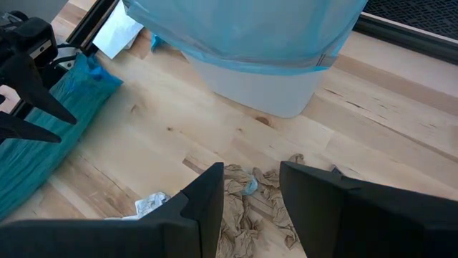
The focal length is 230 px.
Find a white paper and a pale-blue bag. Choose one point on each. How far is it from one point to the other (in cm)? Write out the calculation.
White paper: pixel (119, 29), depth: about 49.5 cm
Pale-blue bag: pixel (266, 36), depth: about 16.6 cm
Offset in the image plane: about 30.2 cm
Depth offset = 49.5 - 16.6 = 32.9 cm
Distance = sqrt(offset in the image plane^2 + depth offset^2) = sqrt(30.2^2 + 32.9^2) = 44.7 cm
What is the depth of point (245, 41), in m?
0.175
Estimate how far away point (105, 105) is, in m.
0.484
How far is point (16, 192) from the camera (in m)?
0.431
